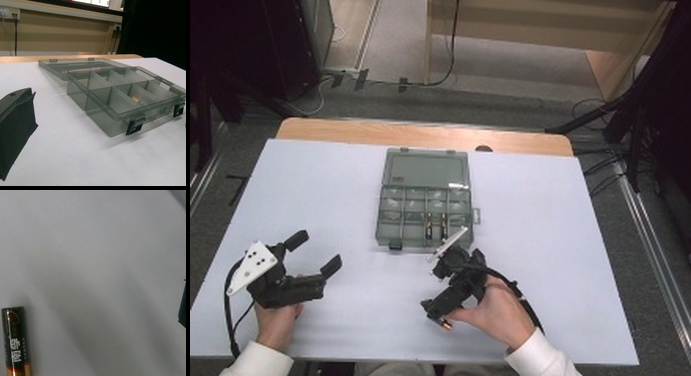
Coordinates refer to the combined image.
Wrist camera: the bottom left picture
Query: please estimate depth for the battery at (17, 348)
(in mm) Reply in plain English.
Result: The battery at (17, 348) appears at a camera distance of 114 mm.
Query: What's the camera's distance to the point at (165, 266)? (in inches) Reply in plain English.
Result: The range from the camera to the point at (165, 266) is 5 in.
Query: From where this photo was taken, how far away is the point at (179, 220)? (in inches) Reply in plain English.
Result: The point at (179, 220) sits 5 in from the camera.
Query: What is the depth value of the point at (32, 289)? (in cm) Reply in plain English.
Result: The point at (32, 289) has a depth from the camera of 13 cm.
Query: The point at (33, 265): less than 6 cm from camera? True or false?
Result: false
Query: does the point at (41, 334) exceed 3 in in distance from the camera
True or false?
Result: true
